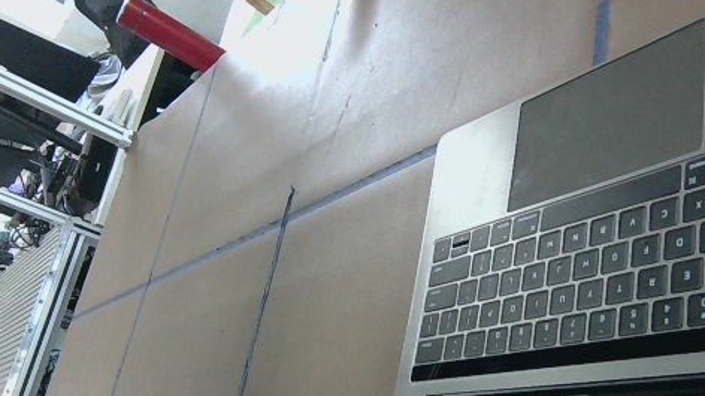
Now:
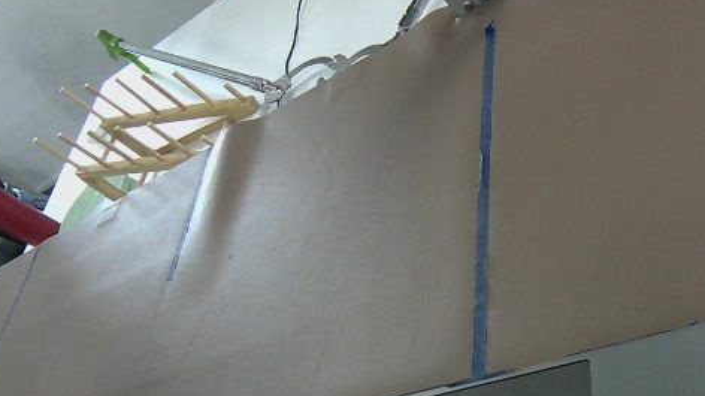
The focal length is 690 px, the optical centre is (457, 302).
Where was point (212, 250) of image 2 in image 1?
[360, 24]
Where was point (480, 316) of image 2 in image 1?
[602, 13]
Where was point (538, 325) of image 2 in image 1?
[658, 5]
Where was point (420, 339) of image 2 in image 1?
[545, 49]
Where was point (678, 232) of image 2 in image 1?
out of view
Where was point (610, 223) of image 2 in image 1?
out of view
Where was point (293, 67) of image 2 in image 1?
out of view
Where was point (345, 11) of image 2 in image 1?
out of view
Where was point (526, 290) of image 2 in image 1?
out of view
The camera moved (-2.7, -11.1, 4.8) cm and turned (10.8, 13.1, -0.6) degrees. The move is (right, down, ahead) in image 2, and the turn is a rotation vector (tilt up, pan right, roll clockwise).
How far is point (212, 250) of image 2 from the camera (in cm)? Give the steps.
Same point in image 1: (360, 24)
Lens distortion: small
Without the rotation = (360, 24) rotated by (-10.8, -13.1, 0.6) degrees = (203, 153)
Disparity in y = 153 - 250 = -97 px
Pixels from centre = 153 - 302 = -149 px
Depth = (focal length * move down - pixels from centre * move ahead) / disparity = (690 * (-11.1) - (-149) * 4.8) / (-97) = (-7659 - (-715.2)) / (-97) = -6943.8 / (-97) = 71.6 cm
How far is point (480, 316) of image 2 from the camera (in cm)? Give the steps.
Same point in image 1: (602, 13)
Lens distortion: small
Without the rotation = (602, 13) rotated by (-10.8, -13.1, 0.6) degrees = (440, 162)
Disparity in y = 162 - 316 = -154 px
Pixels from centre = 162 - 302 = -140 px
Depth = (focal length * move down - pixels from centre * move ahead) / disparity = (690 * (-11.1) - (-140) * 4.8) / (-154) = (-7659 - (-672)) / (-154) = -6987 / (-154) = 45.4 cm
